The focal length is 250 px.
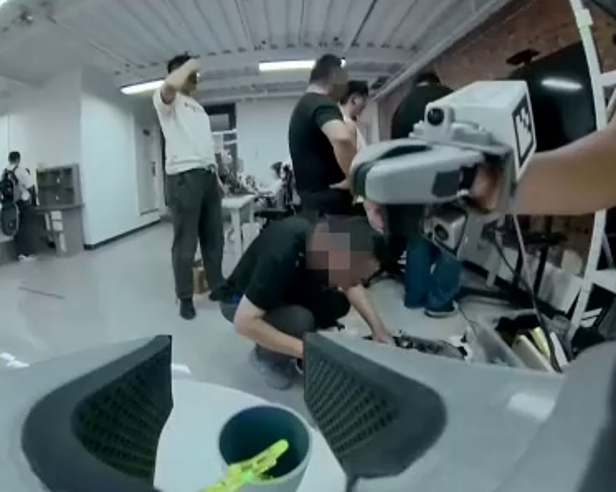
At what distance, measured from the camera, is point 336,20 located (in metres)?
2.490

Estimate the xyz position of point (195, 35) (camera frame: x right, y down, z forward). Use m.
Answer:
(-1.307, -2.746, 2.330)

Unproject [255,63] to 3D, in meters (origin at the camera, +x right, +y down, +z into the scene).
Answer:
(-0.668, -2.753, 3.125)

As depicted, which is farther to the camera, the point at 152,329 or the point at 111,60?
the point at 111,60

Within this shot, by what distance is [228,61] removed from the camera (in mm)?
3046

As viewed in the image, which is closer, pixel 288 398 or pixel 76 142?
pixel 288 398

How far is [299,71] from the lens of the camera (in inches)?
150.10

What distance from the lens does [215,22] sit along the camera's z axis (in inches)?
85.07

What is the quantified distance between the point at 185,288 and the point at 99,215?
270.3 cm

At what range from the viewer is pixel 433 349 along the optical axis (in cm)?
140.6

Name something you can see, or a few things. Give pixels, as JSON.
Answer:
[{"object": "yellow-green star stick", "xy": [246, 469]}]

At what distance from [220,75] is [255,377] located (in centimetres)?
453.7

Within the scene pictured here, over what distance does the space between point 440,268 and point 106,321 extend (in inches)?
102.21

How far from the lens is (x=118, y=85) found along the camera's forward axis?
2792mm

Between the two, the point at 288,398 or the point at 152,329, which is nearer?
the point at 288,398

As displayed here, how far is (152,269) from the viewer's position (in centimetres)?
243.9

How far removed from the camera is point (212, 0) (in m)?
1.758

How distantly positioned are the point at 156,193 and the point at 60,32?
3.571 meters
